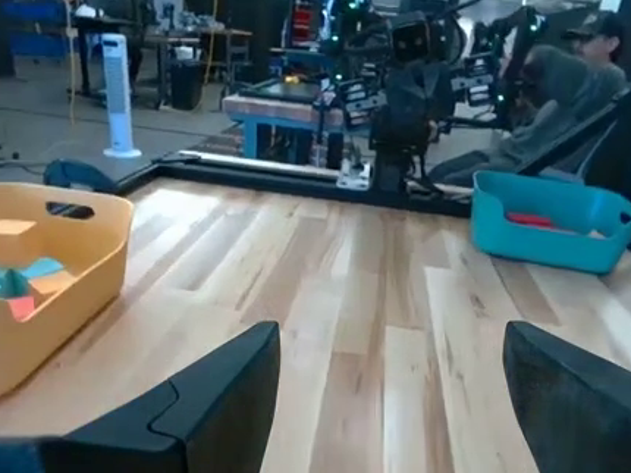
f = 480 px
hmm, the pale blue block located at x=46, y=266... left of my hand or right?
left
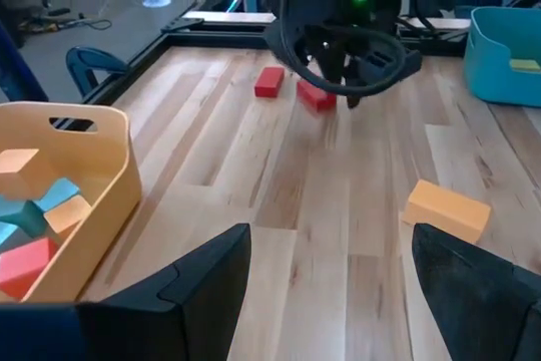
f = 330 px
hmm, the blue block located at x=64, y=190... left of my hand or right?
left
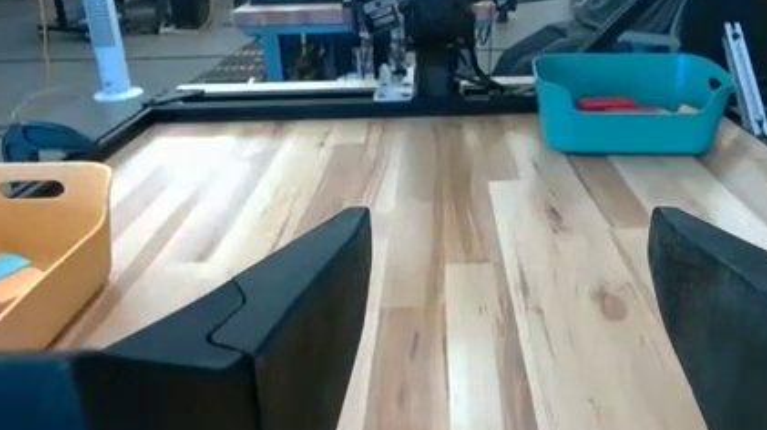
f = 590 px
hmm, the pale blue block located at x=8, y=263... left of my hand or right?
left
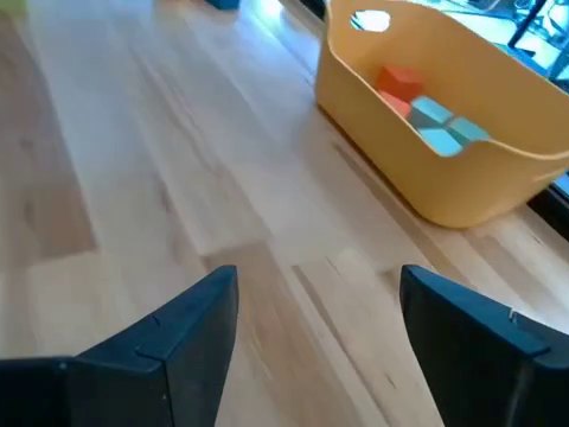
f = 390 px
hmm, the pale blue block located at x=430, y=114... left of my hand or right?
right
